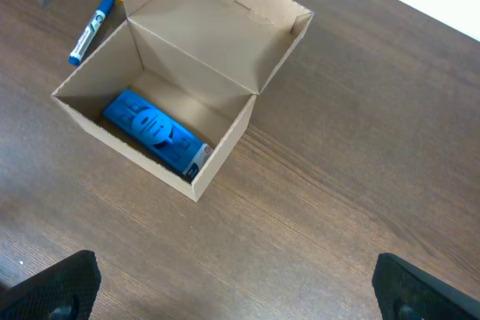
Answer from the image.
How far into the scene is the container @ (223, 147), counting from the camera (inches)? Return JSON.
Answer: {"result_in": 13.5}
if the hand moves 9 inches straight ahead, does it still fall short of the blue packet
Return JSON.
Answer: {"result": true}
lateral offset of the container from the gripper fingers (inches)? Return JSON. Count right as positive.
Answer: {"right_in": -0.7}
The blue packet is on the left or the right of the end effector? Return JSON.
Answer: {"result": "left"}
